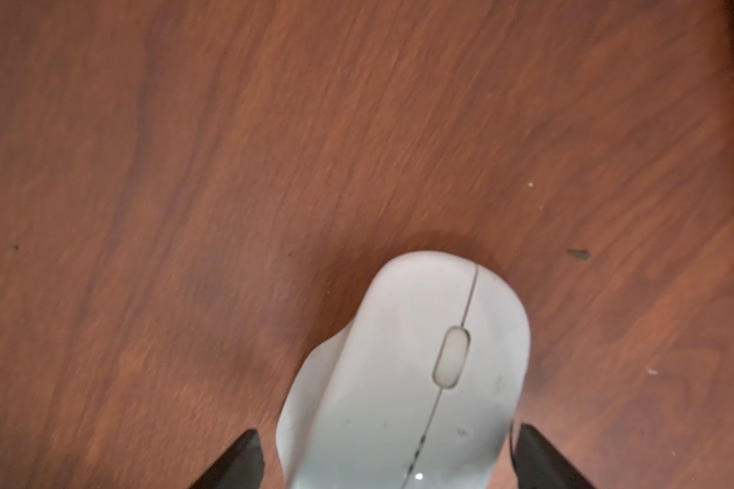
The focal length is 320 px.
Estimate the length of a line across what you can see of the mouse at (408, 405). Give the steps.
Actual span: about 6.6 cm
Endpoints: (298, 373), (507, 435)
Span in pixels = sqrt((507 - 298)^2 + (435 - 373)^2) = 218 px
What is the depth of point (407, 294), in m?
0.088
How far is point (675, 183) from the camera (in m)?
0.102
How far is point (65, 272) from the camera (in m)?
0.108
